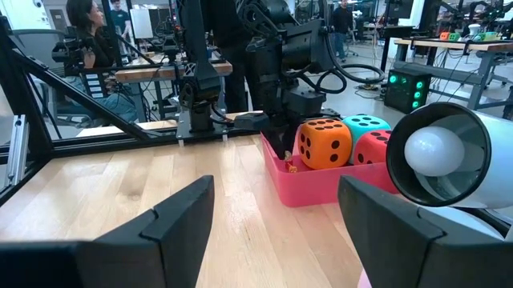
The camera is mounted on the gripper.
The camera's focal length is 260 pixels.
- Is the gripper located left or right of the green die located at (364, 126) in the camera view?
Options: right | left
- left
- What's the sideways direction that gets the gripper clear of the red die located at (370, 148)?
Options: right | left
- left
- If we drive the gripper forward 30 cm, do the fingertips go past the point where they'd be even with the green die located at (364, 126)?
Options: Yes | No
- No
